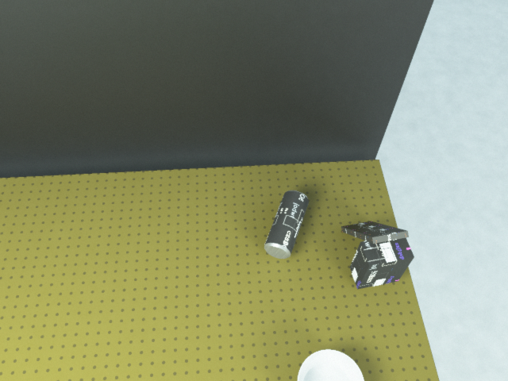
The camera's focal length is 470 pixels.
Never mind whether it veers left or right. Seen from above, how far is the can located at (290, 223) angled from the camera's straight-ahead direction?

18°

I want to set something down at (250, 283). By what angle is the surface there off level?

0°

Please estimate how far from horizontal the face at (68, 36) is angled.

90°

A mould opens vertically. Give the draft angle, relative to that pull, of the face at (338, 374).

89°

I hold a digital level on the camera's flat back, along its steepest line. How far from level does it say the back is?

34°

